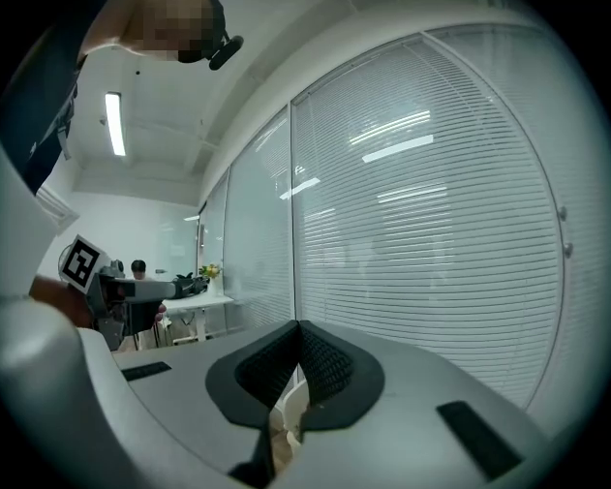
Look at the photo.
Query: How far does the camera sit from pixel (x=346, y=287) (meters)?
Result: approx. 0.441m
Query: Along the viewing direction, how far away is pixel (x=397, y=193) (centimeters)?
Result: approx. 35.3cm
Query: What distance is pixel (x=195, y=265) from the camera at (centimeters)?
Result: approx. 180.5cm
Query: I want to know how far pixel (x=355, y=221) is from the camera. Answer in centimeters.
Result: approx. 43.7cm
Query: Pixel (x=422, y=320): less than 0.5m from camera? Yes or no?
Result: yes
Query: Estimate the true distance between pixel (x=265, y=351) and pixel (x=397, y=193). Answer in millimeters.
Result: approx. 444mm
